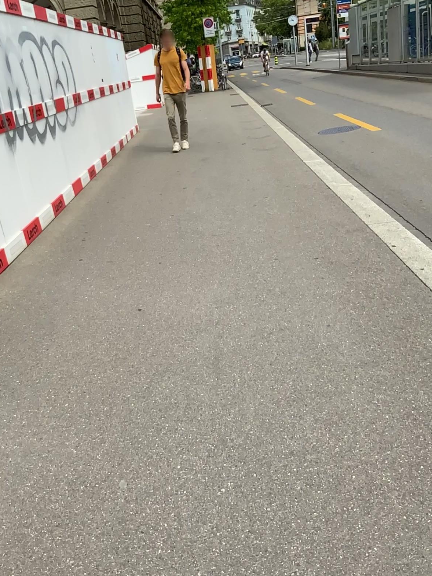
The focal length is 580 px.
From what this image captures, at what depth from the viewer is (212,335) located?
3118 mm

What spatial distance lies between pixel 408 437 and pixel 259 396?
64 centimetres

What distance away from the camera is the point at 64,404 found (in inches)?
103

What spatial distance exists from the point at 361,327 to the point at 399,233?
1634mm

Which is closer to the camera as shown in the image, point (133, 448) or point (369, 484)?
point (369, 484)

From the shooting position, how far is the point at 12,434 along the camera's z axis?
2443 millimetres

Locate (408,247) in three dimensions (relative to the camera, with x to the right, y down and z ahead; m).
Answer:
(1.35, -0.29, 4.13)

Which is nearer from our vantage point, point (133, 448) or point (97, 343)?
point (133, 448)

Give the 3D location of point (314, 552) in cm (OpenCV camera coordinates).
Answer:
(29, 77, 173)

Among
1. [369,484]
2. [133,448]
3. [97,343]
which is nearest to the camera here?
[369,484]

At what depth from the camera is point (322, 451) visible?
2.15 meters

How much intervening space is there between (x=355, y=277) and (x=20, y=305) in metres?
2.16

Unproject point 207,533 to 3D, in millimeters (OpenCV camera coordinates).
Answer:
(-27, 760, 1836)

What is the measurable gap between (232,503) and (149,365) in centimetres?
105

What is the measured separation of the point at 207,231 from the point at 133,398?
251 centimetres

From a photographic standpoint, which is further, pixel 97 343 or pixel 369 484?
pixel 97 343

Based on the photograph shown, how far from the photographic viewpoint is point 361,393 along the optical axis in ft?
8.12

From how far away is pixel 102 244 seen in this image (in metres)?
4.83

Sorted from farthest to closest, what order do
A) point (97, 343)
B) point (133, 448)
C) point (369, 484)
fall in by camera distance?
1. point (97, 343)
2. point (133, 448)
3. point (369, 484)

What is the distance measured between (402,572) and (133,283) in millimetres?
2675

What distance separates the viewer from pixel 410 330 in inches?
116

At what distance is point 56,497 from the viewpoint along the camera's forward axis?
80.8 inches

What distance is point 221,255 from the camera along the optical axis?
14.1 ft
